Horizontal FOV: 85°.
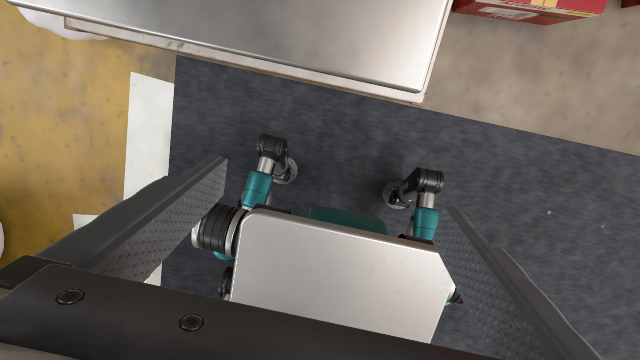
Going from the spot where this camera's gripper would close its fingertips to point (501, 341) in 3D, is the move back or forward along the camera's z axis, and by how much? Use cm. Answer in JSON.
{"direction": "back", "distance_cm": 8.5}

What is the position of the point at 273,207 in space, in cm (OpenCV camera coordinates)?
(-8.8, 5.2, 65.9)

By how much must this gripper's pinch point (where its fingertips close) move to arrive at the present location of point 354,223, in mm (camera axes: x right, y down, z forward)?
(55, 67, 421)

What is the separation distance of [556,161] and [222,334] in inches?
48.95

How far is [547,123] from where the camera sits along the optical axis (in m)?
1.033

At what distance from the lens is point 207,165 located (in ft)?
0.602

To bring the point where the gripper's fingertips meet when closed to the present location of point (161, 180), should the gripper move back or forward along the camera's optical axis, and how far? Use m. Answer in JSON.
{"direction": "back", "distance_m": 0.054}

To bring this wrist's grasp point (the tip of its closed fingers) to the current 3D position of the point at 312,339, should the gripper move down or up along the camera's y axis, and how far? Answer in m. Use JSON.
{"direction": "down", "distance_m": 0.020}

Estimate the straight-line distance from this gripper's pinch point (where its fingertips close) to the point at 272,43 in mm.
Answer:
318

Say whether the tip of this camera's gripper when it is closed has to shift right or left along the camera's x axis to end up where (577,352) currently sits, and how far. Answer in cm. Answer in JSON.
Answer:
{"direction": "right", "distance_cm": 6.7}

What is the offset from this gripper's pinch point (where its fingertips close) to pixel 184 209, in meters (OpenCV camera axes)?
(-0.065, 0.001, -0.058)

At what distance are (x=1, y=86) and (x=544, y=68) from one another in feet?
5.394

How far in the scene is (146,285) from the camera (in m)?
0.075

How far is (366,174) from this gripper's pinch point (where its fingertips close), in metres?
0.915

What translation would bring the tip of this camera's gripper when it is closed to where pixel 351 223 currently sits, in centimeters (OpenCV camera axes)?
(5.0, 6.6, 41.8)

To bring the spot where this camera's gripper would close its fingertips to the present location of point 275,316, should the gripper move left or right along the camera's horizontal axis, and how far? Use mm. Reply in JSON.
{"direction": "left", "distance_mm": 17}

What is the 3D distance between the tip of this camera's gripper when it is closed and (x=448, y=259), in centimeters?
7.2

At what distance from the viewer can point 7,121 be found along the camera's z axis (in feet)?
3.714

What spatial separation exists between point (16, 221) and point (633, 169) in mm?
2057

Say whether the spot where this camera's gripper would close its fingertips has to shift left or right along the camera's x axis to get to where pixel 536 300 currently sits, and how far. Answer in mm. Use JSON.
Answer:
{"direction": "right", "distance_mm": 69}
